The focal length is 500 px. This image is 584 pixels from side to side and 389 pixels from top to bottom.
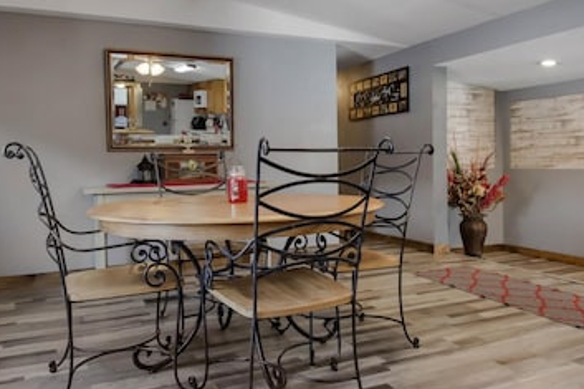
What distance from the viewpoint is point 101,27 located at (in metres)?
4.56

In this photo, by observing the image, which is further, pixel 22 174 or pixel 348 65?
pixel 348 65

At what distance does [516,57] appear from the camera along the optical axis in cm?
450

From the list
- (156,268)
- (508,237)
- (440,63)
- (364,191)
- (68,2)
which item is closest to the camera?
(364,191)

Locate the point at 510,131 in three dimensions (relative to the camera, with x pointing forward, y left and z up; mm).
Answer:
(5912, -2592, 752)

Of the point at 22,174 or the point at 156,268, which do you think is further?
the point at 22,174

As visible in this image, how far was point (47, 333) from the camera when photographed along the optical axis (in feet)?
10.3

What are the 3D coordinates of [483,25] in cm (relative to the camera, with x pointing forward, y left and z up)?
(450, -175, 154)

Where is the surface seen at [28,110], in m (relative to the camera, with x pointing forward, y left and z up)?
(4.35, 2.27, 0.73)

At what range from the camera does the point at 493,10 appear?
4185 millimetres

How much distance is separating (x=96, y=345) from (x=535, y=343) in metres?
2.49

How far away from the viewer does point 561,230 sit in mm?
5336

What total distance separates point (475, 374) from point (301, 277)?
3.21 feet

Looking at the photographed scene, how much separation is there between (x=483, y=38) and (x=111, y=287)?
12.6 ft

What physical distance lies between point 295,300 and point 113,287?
0.87 metres

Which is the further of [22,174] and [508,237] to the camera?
[508,237]

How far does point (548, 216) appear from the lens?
5484mm

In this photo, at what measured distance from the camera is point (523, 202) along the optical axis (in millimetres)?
5774

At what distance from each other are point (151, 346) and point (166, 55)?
2.90 meters

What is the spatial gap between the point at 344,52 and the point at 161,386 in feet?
15.1

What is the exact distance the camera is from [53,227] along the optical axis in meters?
2.22

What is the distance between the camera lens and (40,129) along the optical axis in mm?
4394

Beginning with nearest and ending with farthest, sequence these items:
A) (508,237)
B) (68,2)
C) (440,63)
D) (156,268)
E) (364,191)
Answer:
(364,191) → (156,268) → (68,2) → (440,63) → (508,237)
